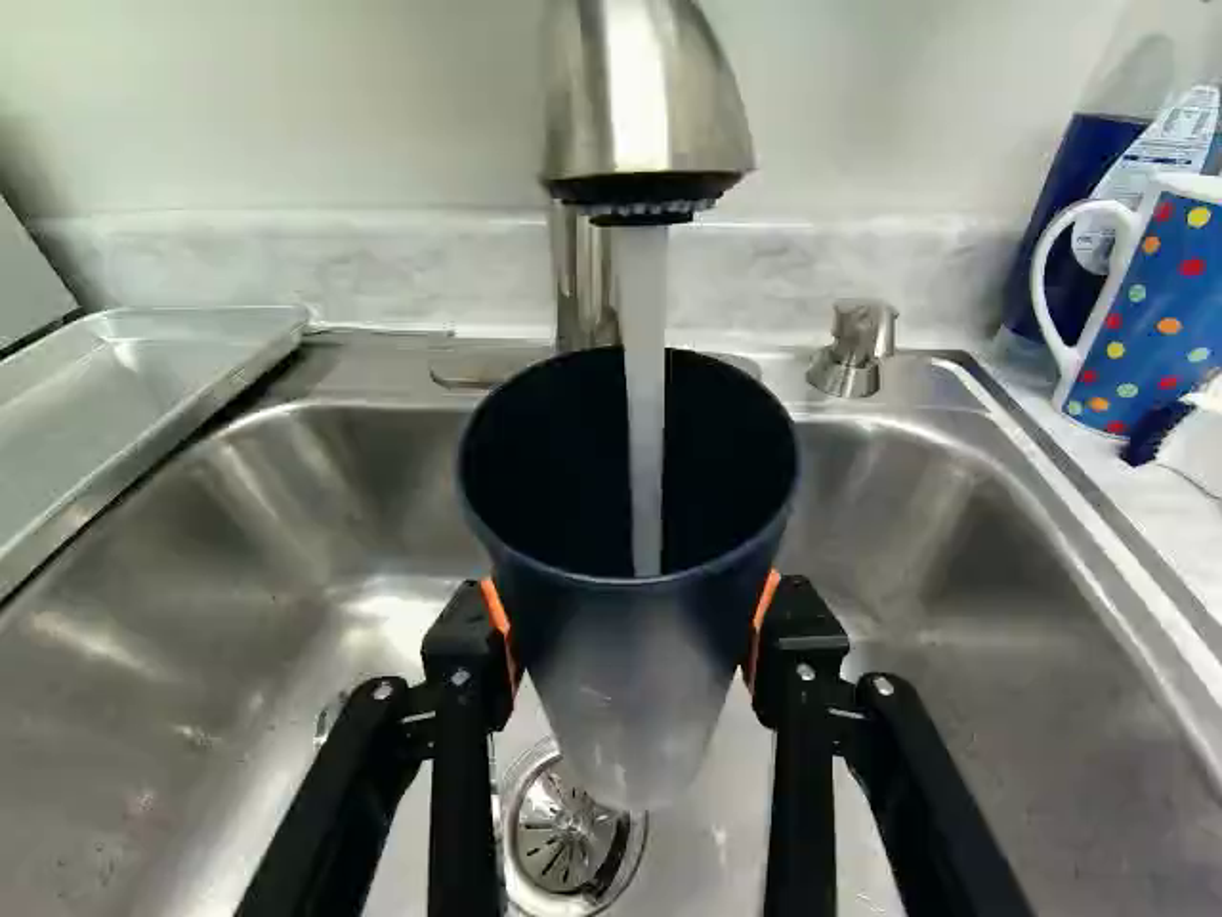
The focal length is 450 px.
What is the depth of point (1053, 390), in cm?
34.1
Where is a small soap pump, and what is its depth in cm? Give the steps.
Pixel: (858, 348)
Opposite edges: (836, 396), (874, 300)
Size in the image = sqrt((874 - 836)^2 + (396 - 300)^2) = 103 px
True size ≈ 6.9 cm
Distance = focal length * true size / size in the image = 450 * 6.9 / 103 = 30.1 cm
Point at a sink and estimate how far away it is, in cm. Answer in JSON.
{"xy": [212, 518], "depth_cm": 30.8}
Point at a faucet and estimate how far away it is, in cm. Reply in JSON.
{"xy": [648, 115], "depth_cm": 9.0}
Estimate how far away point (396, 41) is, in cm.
31.5
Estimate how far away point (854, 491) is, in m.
0.34
